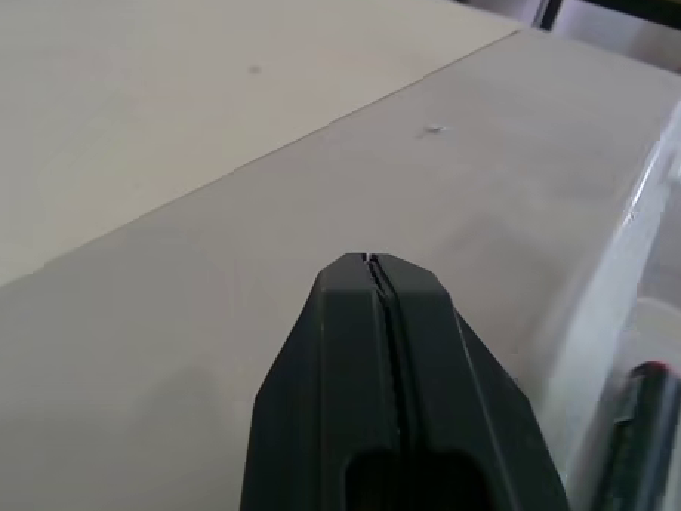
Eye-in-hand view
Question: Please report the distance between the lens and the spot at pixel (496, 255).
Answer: The spot at pixel (496, 255) lies at roughly 26.8 cm from the camera.

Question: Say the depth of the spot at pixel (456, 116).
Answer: The spot at pixel (456, 116) is at a depth of 40.0 cm.

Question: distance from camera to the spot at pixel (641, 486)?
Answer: Relative to the camera, the spot at pixel (641, 486) sits at a depth of 16.7 cm.

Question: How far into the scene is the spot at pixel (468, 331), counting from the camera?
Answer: The depth of the spot at pixel (468, 331) is 7.4 cm.

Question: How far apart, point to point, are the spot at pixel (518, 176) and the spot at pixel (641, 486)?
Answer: The 3D distance between the spot at pixel (518, 176) and the spot at pixel (641, 486) comes to 21.0 cm.

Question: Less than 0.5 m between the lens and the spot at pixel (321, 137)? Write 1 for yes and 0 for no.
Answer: 1

